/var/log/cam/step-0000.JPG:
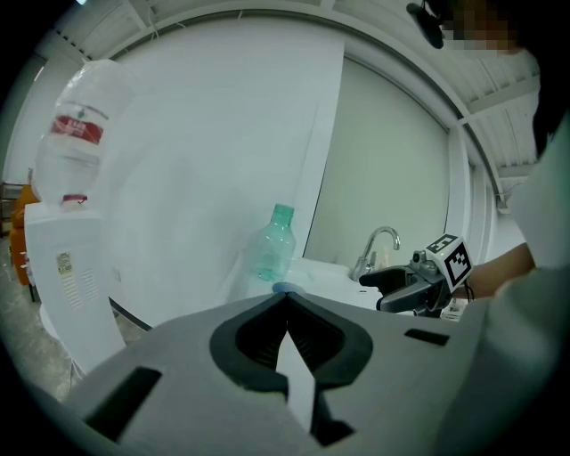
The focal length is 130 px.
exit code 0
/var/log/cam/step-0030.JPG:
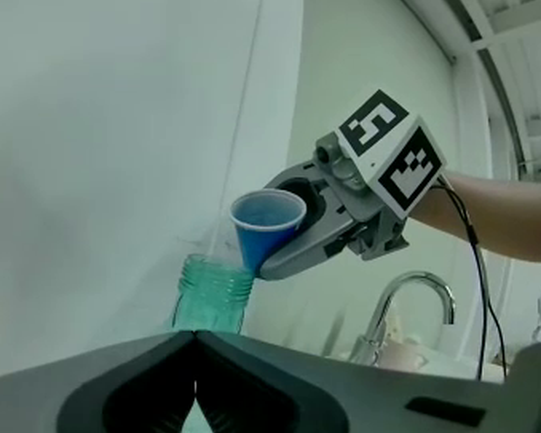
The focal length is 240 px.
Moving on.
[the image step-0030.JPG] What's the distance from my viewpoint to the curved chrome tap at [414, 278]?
Around 44.6 cm

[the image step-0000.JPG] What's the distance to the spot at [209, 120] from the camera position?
Around 47.3 cm

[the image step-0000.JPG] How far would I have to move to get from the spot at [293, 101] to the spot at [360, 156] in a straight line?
Around 48.2 cm

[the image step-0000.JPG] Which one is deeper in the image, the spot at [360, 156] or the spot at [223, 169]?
The spot at [360, 156]

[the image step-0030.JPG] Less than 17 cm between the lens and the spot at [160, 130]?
No

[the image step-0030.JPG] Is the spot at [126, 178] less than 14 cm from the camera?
No

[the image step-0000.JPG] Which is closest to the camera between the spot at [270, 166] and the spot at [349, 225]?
The spot at [270, 166]

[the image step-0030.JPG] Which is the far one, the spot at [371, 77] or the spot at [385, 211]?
The spot at [371, 77]

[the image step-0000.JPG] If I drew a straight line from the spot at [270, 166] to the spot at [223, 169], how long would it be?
Around 19.3 cm

